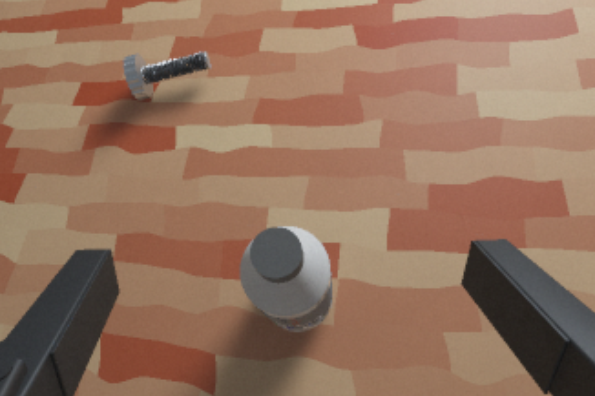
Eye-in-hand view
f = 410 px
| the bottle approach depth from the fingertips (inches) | 3.7 |
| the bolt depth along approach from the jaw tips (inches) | 14.2 |
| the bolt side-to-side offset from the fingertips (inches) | left 4.8 |
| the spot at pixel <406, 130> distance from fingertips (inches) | 12.4 |
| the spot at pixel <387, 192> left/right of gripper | right |
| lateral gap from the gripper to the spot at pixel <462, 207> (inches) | right 6.7 |
